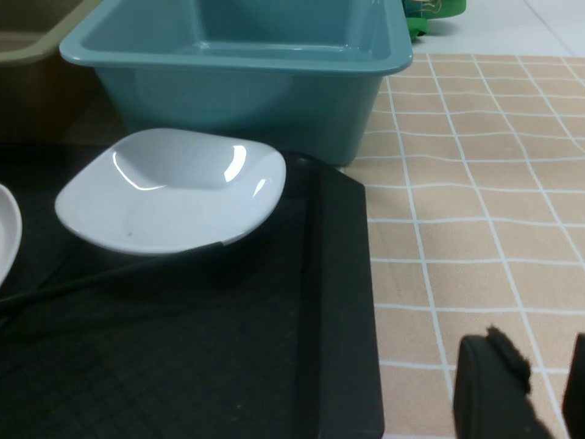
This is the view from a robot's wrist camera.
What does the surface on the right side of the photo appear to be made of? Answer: It appears to be made of square tiles with pale grout lines.
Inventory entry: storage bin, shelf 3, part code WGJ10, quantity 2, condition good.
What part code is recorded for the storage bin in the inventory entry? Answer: WGJ10
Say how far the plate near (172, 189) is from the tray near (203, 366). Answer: Straight-line distance, the plate near (172, 189) to the tray near (203, 366): 15.3 centimetres.
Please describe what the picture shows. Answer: The picture shows a glossy white dish resting on a black tray, with bins behind it, a countertop to the right and dark gripper fingers at the lower right.
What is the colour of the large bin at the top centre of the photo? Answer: Teal
